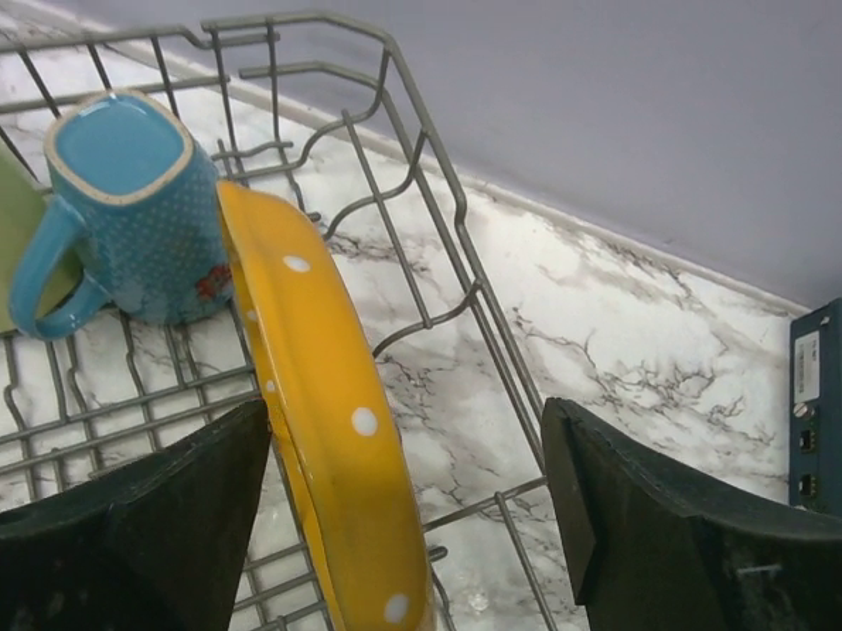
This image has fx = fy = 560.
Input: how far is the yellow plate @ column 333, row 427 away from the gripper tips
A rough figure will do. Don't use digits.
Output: three centimetres
